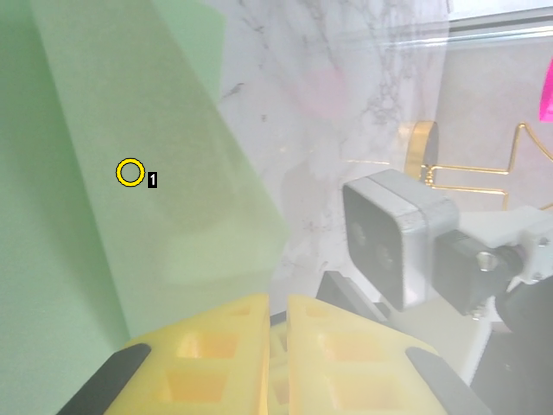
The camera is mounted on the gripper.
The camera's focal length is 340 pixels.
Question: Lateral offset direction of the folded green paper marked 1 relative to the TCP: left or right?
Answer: left

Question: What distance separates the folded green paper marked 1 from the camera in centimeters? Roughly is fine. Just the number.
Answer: 10

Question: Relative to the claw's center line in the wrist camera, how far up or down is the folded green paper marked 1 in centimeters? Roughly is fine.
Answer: 3 up

